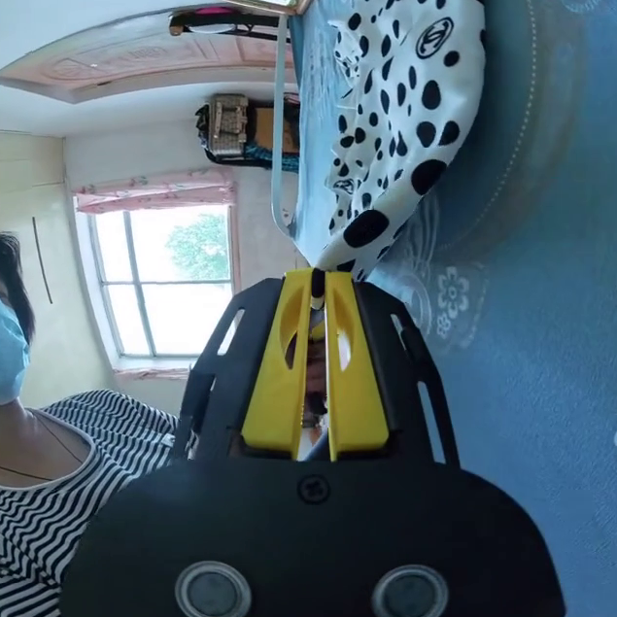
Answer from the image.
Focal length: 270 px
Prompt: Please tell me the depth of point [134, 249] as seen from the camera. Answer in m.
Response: approximately 3.61 m

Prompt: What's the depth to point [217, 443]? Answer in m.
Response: approximately 0.06 m

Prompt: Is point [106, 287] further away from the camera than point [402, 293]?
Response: yes

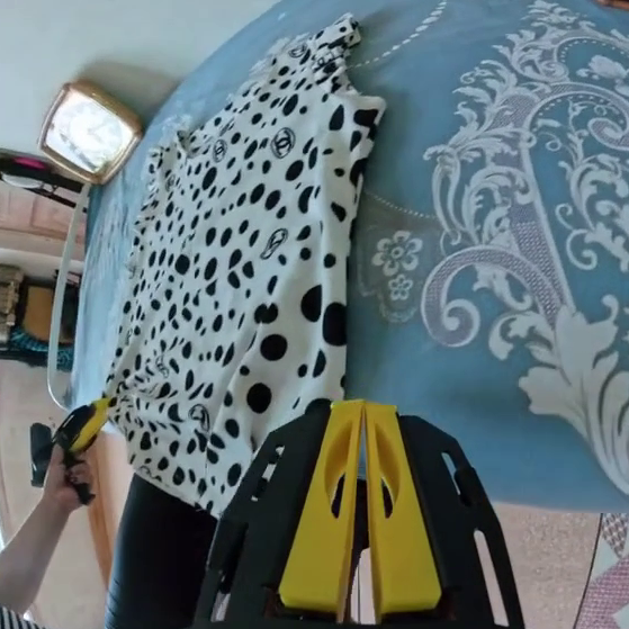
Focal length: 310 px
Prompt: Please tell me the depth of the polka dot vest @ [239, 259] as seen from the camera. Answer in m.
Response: approximately 0.42 m

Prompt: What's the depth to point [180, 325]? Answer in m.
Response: approximately 0.49 m

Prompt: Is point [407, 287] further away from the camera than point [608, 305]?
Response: yes

